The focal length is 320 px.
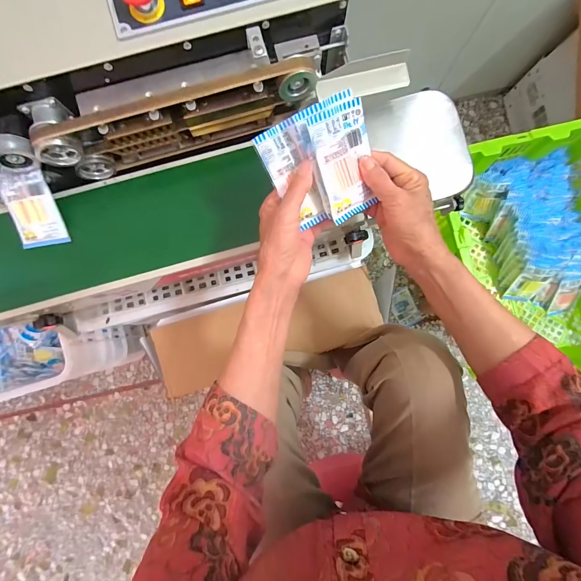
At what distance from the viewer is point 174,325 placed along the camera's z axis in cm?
58.1

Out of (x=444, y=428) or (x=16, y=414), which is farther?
(x=16, y=414)

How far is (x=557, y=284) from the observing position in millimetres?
653

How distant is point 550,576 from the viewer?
180 mm

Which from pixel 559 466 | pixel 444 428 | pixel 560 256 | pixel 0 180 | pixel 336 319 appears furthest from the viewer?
pixel 560 256

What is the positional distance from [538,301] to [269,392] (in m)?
0.69

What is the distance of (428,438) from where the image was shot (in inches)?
14.62

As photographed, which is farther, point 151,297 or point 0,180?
point 151,297

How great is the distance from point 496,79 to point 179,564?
117.0 cm

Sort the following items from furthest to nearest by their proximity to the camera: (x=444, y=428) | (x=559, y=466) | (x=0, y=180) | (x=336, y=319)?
1. (x=336, y=319)
2. (x=0, y=180)
3. (x=444, y=428)
4. (x=559, y=466)

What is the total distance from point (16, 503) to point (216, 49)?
116.3 cm

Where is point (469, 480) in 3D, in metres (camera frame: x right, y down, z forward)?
(0.234, 0.250, 0.403)

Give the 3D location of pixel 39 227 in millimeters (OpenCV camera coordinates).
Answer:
(-337, -85, 430)

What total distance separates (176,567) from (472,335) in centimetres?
32.7

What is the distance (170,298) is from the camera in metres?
0.59

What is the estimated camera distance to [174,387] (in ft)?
1.90

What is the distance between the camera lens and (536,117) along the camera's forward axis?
2.730ft

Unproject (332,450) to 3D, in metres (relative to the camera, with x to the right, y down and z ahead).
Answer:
(0.114, 0.438, 0.849)

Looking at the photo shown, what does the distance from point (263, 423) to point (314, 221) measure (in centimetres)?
22.0

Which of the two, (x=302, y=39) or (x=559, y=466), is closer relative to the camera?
(x=559, y=466)

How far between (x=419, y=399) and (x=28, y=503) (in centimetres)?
106.9

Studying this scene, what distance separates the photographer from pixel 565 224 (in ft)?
2.11

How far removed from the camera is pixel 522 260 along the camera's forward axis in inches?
25.75
